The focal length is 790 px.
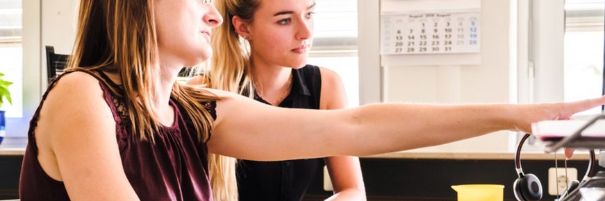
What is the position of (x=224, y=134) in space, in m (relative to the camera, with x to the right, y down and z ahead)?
(-0.13, 0.06, 1.37)

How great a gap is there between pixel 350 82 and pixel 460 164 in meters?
0.59

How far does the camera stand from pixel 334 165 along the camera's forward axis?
2.00 metres

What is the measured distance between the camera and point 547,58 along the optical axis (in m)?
2.88

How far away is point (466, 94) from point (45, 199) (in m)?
1.92

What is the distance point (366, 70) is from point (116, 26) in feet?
6.18

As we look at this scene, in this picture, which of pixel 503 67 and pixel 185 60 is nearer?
pixel 185 60

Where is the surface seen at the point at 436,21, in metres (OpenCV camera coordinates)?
(0.47, -0.28, 2.79)

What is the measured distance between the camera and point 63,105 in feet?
3.51

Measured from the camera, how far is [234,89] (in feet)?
6.16

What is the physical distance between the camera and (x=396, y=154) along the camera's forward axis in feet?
8.92

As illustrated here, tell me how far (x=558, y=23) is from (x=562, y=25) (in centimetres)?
1

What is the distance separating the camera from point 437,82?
2.81 meters

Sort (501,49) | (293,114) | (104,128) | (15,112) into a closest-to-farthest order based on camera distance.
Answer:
(104,128)
(293,114)
(501,49)
(15,112)

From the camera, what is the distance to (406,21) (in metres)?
2.82

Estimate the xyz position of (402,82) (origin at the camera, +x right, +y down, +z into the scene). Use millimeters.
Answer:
(356, -63, 2837)

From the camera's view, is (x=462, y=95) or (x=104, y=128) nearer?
(x=104, y=128)

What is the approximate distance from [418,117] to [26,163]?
59 centimetres

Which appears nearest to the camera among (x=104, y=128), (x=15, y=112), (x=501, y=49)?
(x=104, y=128)

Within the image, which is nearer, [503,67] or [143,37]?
[143,37]

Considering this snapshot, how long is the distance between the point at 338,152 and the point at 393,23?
156 cm

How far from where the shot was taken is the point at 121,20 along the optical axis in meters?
1.17

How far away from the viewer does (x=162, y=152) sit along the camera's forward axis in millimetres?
1231
